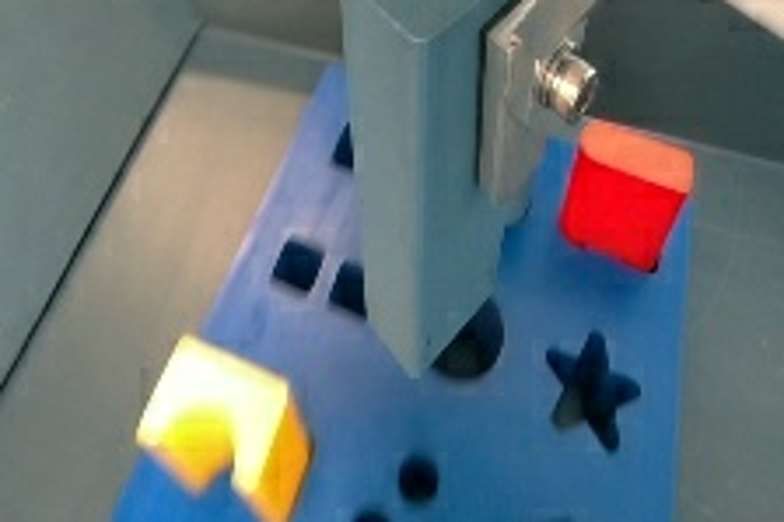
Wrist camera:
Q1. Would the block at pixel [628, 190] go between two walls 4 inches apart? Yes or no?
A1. yes

